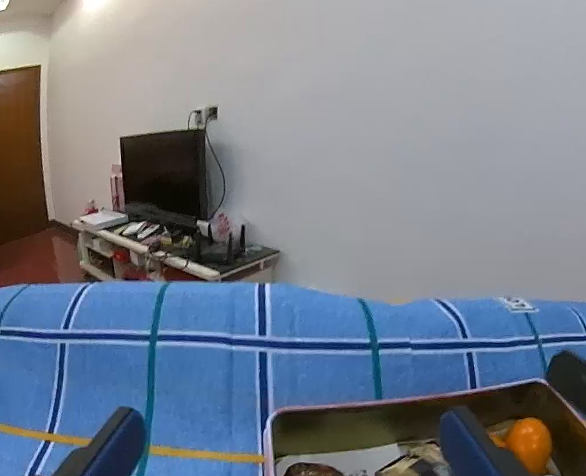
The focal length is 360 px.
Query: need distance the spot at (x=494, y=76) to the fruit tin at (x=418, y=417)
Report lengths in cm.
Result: 112.6 cm
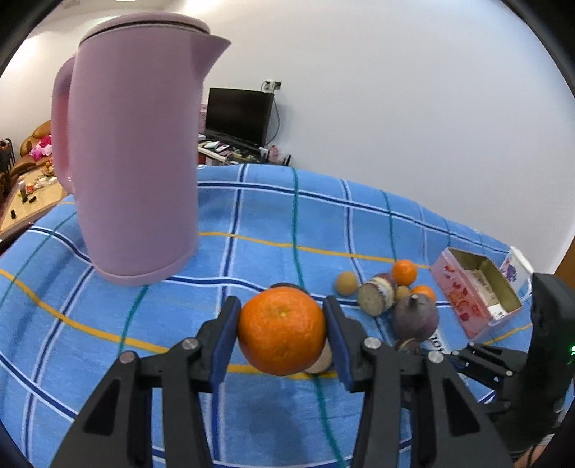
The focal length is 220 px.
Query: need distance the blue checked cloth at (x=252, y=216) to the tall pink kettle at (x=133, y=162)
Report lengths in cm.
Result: 17.7 cm
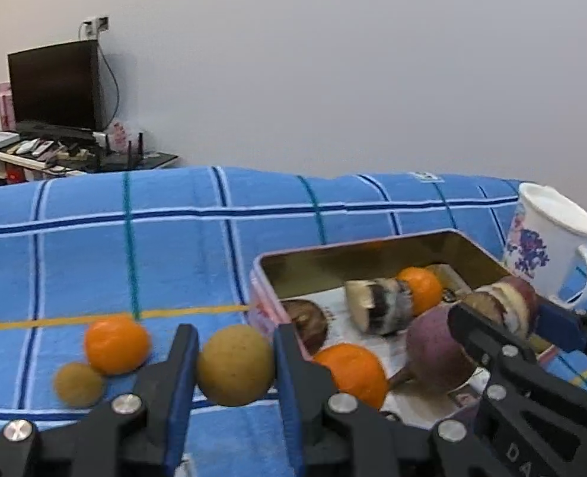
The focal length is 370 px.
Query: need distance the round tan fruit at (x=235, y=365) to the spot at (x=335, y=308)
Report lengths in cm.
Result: 17.8 cm
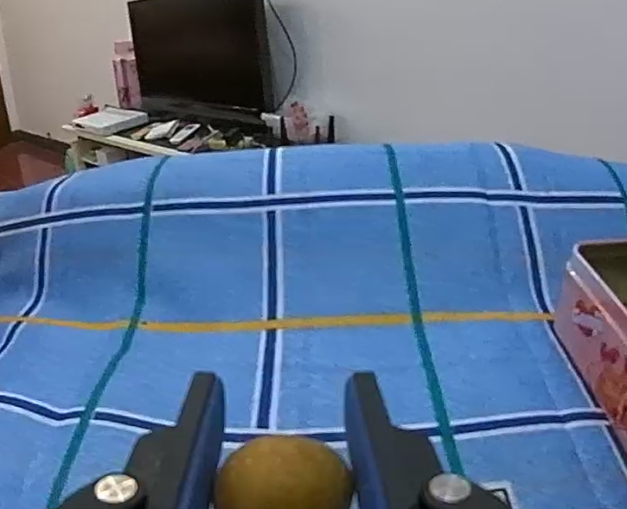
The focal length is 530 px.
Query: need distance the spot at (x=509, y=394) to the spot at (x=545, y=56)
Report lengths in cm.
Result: 121.1 cm
